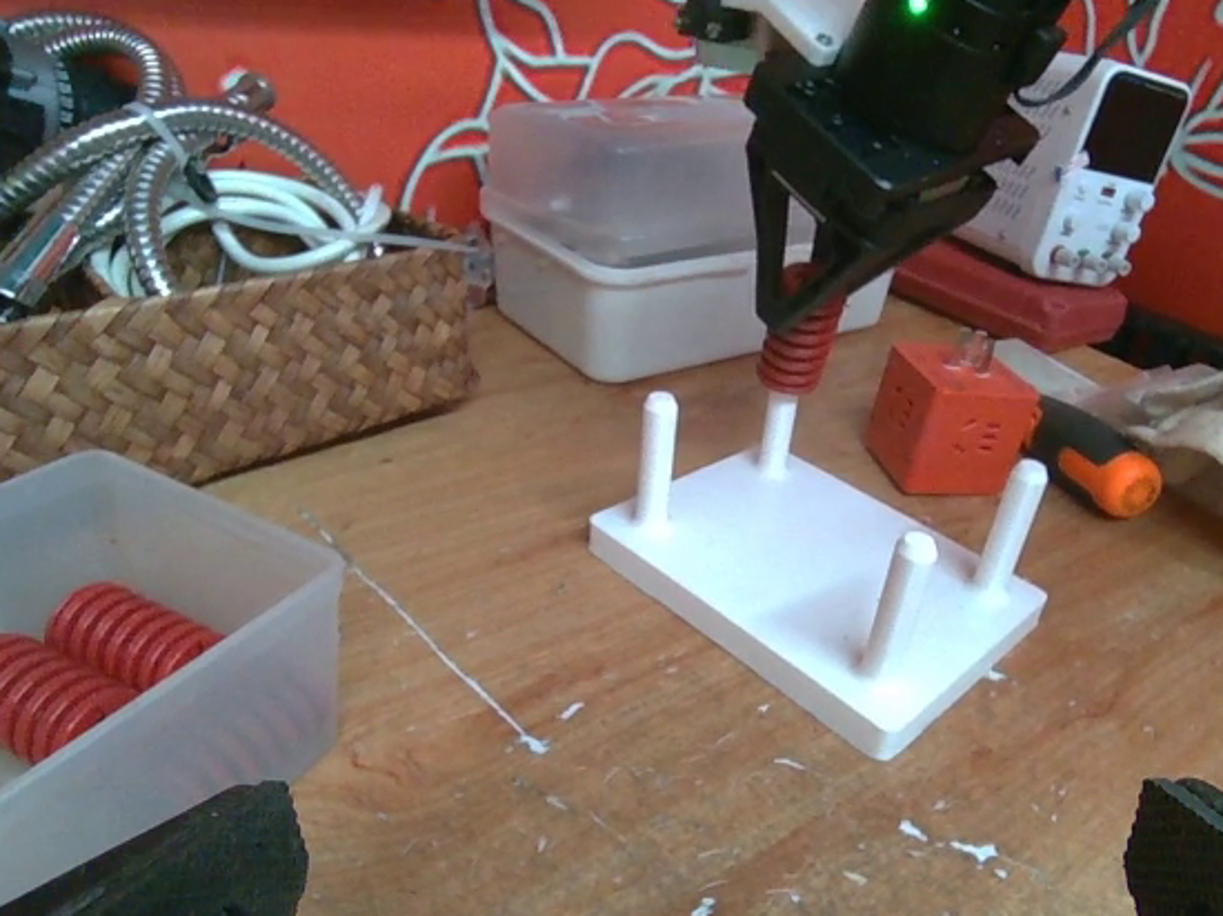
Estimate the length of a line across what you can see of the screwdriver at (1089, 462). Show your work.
Physical size ≈ 4.0 cm
Edge pixels: (1069, 493), (1112, 428)
Size in the image = √((1112 − 1069)² + (493 − 428)²) = 78 px
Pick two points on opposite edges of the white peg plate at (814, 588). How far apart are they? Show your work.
Physical size ≈ 17.0 cm
Edge pixels: (656, 391), (1007, 650)
Size in the image = √((1007 − 656)² + (650 − 391)²) = 436 px
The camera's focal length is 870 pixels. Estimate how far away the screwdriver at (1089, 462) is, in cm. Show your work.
Distance from the camera = focal length × physical size / size in the image = 870 × 4.0 / 78 = 44.6 cm
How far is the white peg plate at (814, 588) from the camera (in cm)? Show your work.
Distance from the camera = focal length × physical size / size in the image = 870 × 17.0 / 436 = 33.9 cm
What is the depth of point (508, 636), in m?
0.327
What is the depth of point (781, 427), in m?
0.403
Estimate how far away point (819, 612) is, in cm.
33.6
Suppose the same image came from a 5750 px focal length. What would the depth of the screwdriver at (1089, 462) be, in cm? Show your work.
Distance from the camera = focal length × physical size / size in the image = 5750 × 4.0 / 78 = 294.9 cm
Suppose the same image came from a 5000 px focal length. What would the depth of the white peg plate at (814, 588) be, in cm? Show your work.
Distance from the camera = focal length × physical size / size in the image = 5000 × 17.0 / 436 = 195.0 cm
